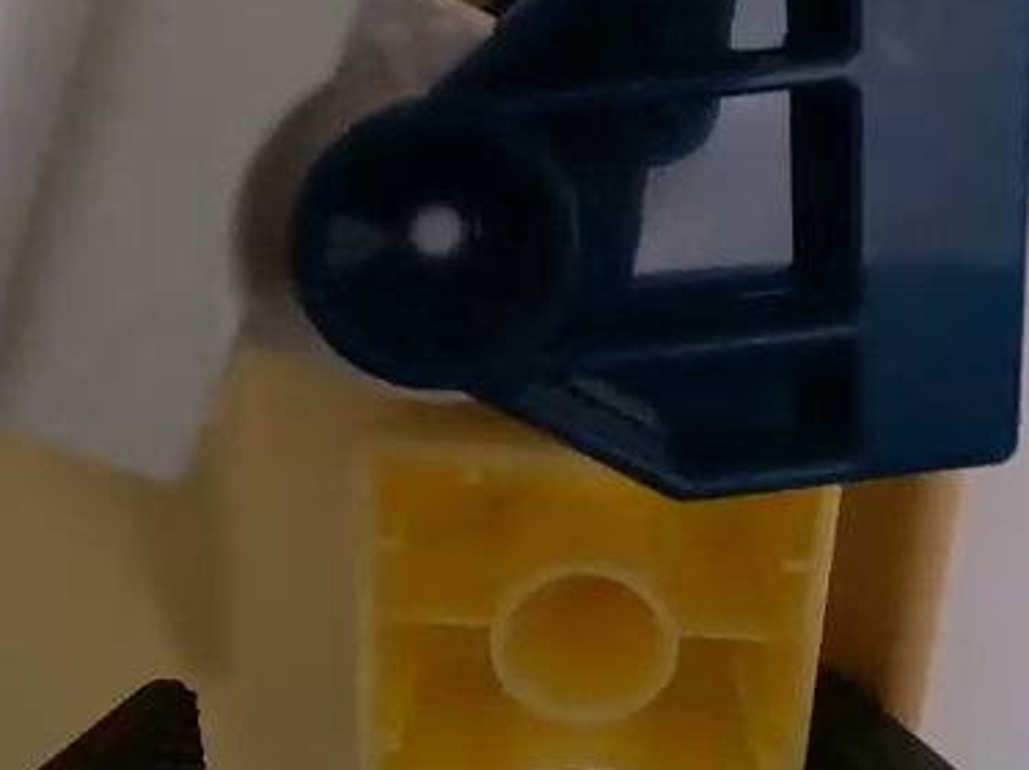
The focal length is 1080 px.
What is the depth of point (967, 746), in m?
0.106
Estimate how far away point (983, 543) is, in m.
0.099
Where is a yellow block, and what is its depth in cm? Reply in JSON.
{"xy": [587, 732], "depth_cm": 8.0}
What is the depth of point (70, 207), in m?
0.053
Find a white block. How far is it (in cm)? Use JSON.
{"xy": [174, 37], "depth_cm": 5.0}
